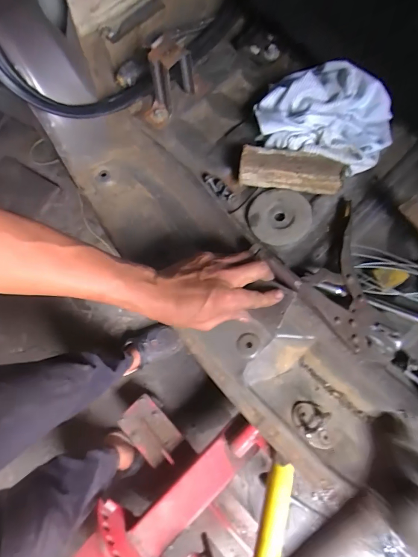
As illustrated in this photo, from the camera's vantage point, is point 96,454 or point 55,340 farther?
point 55,340

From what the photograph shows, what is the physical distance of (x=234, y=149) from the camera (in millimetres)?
539

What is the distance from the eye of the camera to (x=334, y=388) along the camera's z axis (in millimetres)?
452

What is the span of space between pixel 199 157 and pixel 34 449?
1.081 metres

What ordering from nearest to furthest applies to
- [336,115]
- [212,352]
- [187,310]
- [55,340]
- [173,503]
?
[187,310] → [212,352] → [336,115] → [173,503] → [55,340]

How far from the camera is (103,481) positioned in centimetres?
88.4

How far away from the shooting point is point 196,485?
0.902 meters

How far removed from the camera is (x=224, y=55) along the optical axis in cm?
62.1

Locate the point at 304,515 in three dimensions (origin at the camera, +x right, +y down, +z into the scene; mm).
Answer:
(278, 689, 1001)

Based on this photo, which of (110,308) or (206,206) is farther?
(110,308)

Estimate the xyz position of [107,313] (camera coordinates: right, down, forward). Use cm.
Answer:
(-36.6, 12.7, 124.0)

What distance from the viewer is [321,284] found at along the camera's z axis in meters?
0.458

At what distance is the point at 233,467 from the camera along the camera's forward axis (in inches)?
35.36

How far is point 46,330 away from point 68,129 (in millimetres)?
920

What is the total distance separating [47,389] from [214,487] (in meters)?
0.539

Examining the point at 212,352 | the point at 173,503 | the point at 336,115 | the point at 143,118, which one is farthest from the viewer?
the point at 173,503

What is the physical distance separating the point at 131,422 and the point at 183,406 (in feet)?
0.619

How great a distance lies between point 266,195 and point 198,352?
250 millimetres

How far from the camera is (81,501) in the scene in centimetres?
76.9

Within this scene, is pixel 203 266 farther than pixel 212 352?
No

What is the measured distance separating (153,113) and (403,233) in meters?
0.428

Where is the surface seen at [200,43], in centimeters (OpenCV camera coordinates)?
(-1.6, -42.1, 61.6)

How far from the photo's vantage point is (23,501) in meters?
0.627
